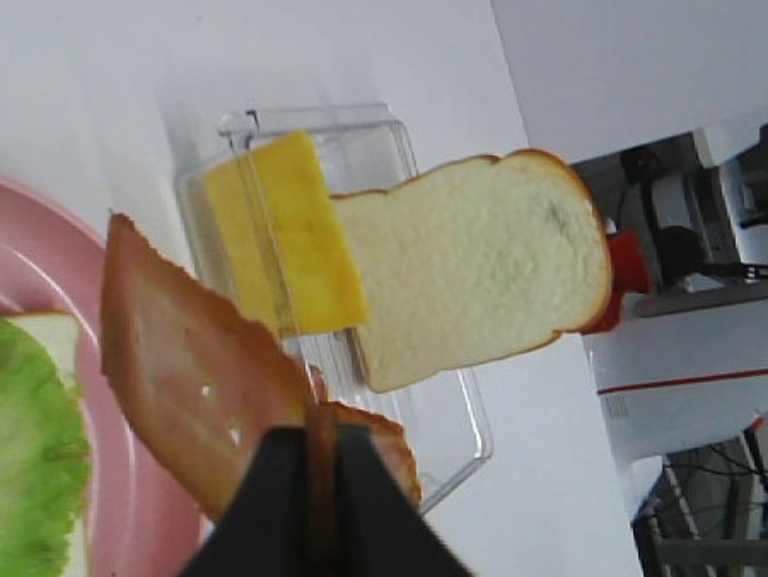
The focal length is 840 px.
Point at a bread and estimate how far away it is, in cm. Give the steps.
Position in the image: (483, 260)
Edge pixels: (445, 166), (499, 357)
Size in pixels = √((499 − 445)² + (357 − 166)²) = 198 px
Physical size ≈ 9.9 cm
Distance = focal length × physical size / size in pixels = 840 × 9.9 / 198 = 42.0 cm
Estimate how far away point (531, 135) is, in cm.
71.0
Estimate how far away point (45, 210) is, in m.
0.285
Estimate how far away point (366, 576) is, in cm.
7.9
